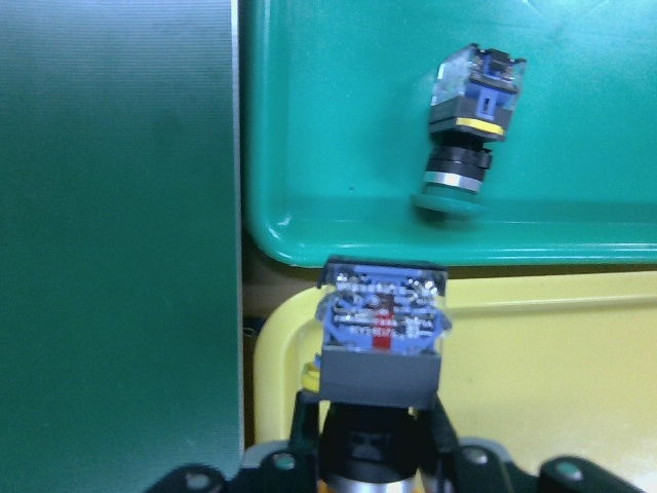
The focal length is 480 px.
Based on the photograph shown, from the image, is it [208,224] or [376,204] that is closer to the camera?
[208,224]

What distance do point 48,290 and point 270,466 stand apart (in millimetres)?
119

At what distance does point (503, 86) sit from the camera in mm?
228

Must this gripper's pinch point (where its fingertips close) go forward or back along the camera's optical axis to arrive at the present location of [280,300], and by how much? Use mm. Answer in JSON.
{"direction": "forward", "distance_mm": 89}

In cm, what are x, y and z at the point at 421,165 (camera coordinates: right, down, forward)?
(4.9, -4.3, 25.6)

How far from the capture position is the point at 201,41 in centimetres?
19.4

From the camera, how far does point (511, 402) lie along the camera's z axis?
275mm

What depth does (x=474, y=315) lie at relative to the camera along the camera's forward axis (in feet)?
0.870

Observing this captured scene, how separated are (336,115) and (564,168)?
133 millimetres

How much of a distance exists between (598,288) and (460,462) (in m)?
0.176

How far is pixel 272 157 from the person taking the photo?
0.783 feet

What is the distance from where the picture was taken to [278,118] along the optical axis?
238mm

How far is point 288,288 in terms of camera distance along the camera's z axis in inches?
9.81

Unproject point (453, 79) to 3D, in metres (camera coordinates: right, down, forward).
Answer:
(0.060, -0.082, 0.235)

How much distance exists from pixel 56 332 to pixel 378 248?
0.141 meters

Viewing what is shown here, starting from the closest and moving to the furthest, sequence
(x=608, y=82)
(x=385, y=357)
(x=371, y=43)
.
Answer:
(x=385, y=357), (x=371, y=43), (x=608, y=82)

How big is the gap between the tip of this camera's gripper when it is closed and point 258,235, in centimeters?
10.5

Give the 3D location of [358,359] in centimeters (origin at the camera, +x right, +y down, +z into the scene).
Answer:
(0.8, 3.3, 13.7)

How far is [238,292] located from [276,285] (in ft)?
0.141

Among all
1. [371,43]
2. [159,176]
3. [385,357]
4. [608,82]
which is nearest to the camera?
[385,357]

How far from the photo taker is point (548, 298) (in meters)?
0.243

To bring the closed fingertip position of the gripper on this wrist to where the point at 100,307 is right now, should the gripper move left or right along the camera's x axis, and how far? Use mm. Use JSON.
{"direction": "left", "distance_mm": 102}

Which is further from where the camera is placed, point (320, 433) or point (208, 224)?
point (208, 224)

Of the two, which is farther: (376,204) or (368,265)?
(376,204)

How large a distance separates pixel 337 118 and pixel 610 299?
0.172 meters

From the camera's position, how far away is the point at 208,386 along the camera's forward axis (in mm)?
213

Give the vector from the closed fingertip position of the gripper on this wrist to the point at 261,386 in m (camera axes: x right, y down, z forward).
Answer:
(-0.047, 0.014, 0.083)
